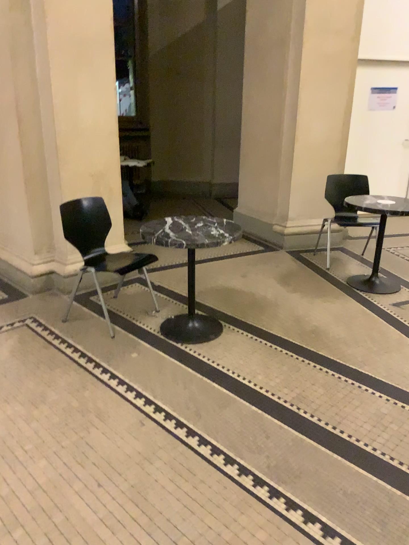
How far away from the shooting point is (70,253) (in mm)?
3732

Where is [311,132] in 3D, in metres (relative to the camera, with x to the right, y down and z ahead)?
(1.09, -1.37, 4.61)

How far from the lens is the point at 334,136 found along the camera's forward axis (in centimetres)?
484

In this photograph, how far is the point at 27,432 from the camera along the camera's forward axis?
2.10m

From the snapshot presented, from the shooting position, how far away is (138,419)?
7.18 ft

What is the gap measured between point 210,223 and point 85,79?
1538mm

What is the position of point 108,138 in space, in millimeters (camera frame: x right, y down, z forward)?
(-764, -1032, 3645)

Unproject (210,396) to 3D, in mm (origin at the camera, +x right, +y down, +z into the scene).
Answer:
(38, 678, 2369)

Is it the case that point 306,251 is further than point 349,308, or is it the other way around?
point 306,251

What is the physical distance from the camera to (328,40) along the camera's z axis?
14.3ft

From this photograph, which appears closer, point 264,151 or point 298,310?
point 298,310

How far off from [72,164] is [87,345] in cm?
146

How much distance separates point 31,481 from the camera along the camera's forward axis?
71.5 inches

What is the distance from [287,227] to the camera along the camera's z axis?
4895 millimetres

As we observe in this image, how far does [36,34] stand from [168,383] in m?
2.59

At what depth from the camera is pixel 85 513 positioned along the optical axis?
1.69 m

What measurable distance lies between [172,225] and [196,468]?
146 cm

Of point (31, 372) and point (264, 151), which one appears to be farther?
point (264, 151)

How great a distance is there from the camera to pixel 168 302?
344cm

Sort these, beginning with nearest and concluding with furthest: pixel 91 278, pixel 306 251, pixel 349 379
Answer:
1. pixel 349 379
2. pixel 91 278
3. pixel 306 251

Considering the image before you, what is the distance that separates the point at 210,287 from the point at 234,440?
1.80 meters

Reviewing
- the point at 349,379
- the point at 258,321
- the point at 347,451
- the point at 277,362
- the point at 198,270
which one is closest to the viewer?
the point at 347,451

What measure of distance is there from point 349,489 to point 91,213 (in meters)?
2.16
